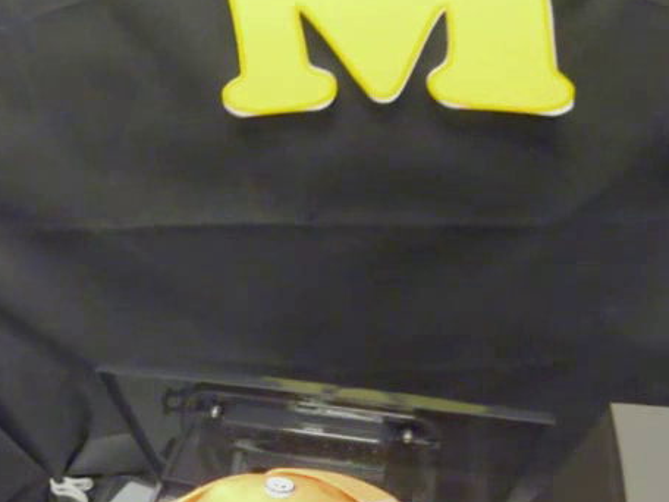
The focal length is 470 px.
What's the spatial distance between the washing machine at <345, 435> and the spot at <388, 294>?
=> about 33.0 centimeters
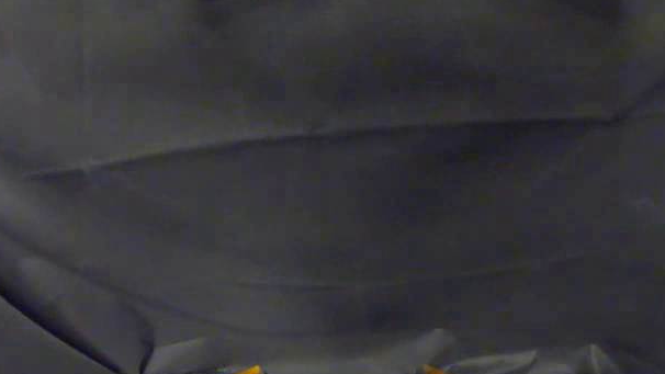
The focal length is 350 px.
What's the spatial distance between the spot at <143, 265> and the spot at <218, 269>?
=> about 14.7 centimeters
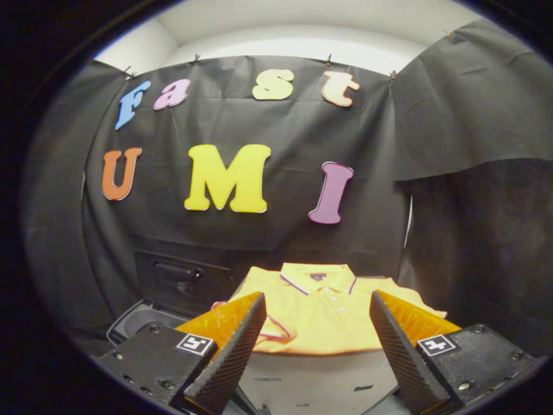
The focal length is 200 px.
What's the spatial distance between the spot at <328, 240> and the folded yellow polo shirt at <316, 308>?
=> about 54.1 centimeters
